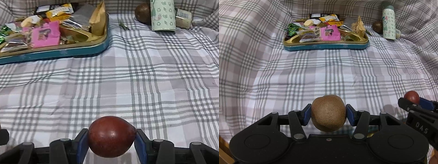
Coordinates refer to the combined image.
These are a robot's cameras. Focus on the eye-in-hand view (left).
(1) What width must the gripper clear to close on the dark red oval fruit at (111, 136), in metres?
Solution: 0.036 metres
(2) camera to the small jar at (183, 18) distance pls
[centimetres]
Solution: 43.7 centimetres
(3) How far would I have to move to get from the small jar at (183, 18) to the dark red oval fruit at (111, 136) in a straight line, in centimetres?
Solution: 44.1 centimetres
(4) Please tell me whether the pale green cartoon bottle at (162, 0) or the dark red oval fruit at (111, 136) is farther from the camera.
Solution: the pale green cartoon bottle
